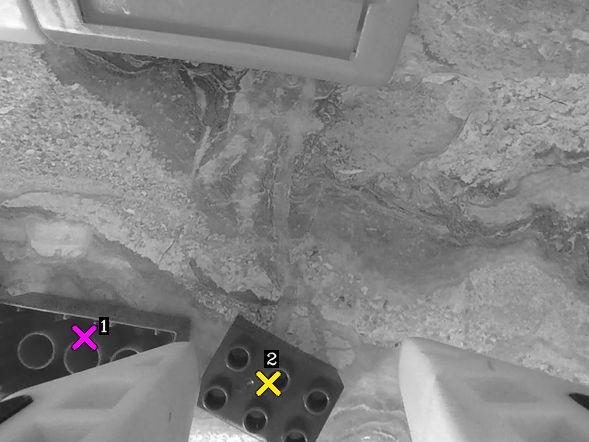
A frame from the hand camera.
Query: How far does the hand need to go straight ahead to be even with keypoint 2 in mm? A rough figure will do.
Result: 20 mm
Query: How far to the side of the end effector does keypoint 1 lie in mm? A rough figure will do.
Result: Left: 77 mm
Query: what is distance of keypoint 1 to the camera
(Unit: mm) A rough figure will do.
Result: 128 mm
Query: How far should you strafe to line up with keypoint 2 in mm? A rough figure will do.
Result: Left: 10 mm
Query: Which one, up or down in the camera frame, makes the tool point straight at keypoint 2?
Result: Down
